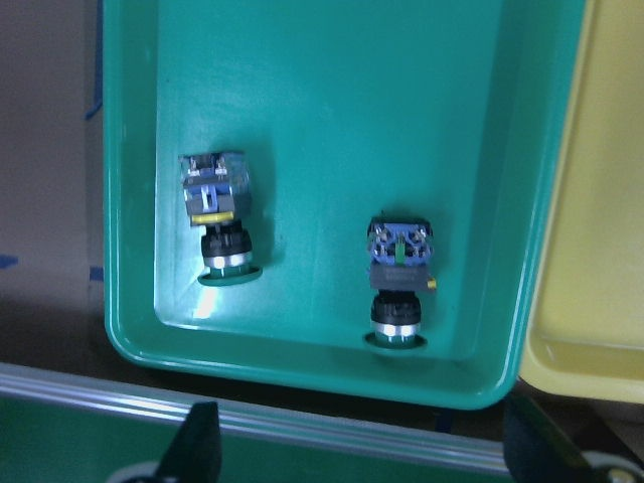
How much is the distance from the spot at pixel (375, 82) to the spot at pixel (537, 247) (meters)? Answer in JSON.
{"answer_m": 0.131}

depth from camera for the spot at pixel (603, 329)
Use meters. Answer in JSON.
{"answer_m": 0.292}

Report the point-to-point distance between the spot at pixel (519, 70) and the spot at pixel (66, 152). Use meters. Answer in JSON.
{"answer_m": 0.280}

